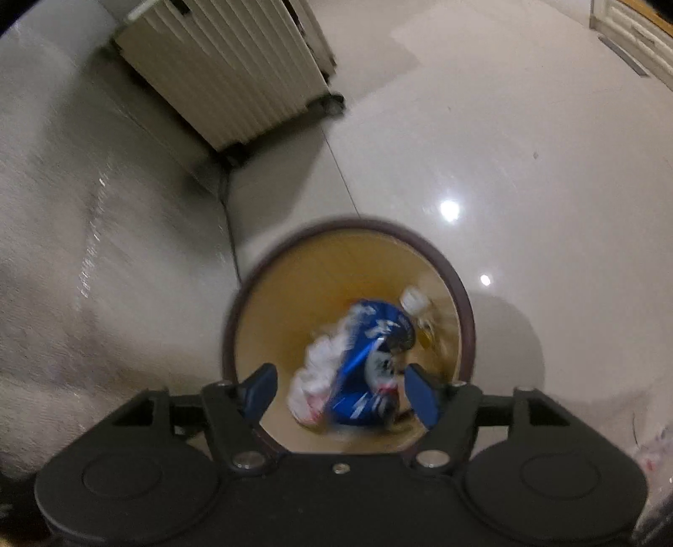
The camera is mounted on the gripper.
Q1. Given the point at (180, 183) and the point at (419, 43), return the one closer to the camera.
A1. The point at (180, 183)

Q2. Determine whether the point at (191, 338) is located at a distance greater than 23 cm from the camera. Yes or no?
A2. Yes

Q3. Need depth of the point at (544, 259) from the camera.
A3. Approximately 46.2 cm

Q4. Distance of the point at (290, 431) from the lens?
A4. Approximately 30.2 cm

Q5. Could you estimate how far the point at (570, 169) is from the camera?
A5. Approximately 48.4 cm

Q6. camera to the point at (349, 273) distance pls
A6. Approximately 37.5 cm

